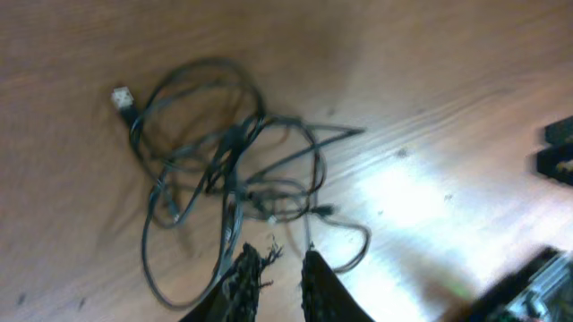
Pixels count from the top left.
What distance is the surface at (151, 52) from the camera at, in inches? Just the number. 9.4
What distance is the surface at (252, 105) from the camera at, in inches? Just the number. 11.0
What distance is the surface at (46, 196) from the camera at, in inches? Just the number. 8.8
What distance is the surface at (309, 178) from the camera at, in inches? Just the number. 12.4
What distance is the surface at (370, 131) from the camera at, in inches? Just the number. 13.3
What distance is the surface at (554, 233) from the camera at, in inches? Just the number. 21.1
